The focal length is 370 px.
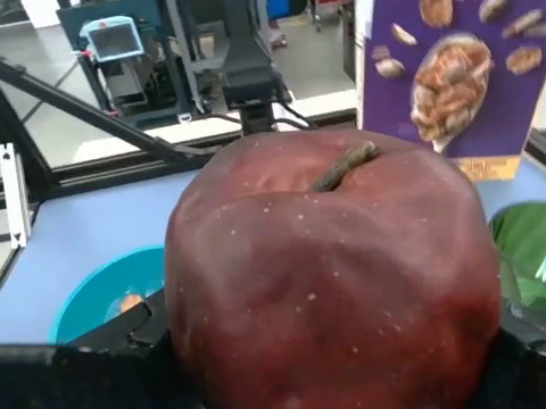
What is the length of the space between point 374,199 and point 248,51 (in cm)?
49.6

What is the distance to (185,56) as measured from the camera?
9.035 ft

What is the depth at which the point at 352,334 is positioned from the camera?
57 mm

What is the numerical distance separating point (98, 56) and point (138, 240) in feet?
7.522

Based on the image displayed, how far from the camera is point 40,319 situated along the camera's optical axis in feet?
1.324

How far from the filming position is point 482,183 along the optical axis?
471 millimetres

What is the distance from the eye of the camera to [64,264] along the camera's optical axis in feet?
1.542

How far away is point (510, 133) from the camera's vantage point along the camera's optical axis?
42.8 centimetres

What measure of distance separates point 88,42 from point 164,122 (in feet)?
2.457

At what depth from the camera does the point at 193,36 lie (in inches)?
110.08

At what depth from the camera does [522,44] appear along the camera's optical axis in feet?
1.200

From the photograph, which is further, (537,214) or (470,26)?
(470,26)

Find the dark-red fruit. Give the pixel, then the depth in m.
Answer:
[330,227], 0.058 m

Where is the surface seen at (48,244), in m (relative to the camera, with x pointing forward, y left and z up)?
(0.505, 0.310, -0.056)

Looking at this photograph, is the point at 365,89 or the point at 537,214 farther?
the point at 365,89

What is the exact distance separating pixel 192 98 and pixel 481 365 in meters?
3.104

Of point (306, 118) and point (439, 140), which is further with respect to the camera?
point (306, 118)

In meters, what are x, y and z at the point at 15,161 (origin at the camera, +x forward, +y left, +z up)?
(0.534, 0.376, 0.062)
